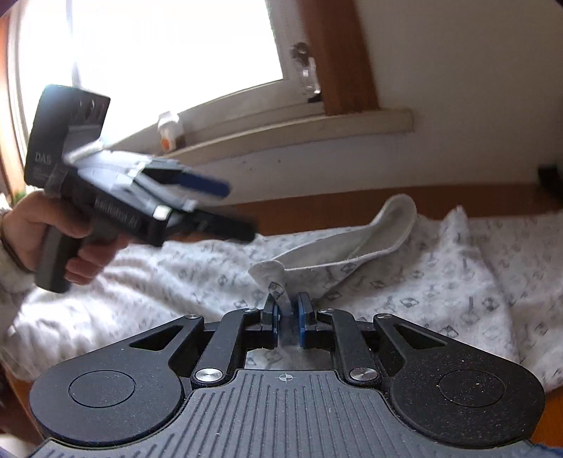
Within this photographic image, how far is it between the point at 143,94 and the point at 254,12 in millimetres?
331

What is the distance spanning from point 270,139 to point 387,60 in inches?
7.71

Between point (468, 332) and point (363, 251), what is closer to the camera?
point (468, 332)

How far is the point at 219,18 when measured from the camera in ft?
1.282

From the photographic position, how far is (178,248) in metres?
0.297

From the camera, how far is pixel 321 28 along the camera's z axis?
0.266 m

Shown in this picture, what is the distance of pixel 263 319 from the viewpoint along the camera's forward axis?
99 mm

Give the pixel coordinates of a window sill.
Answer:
[289,130]

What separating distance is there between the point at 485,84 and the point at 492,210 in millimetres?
181

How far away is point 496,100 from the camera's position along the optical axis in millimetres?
249

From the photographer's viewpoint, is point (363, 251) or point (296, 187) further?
point (296, 187)

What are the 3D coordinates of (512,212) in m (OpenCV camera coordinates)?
(0.270, -0.030, 0.233)

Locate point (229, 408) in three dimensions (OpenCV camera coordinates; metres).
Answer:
(-0.012, 0.035, 0.045)

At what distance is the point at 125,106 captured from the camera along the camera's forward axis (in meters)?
0.532

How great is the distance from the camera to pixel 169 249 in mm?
299

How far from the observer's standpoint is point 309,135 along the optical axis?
32.3cm

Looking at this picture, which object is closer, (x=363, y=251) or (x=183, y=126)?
(x=363, y=251)

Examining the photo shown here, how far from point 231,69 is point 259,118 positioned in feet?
0.431
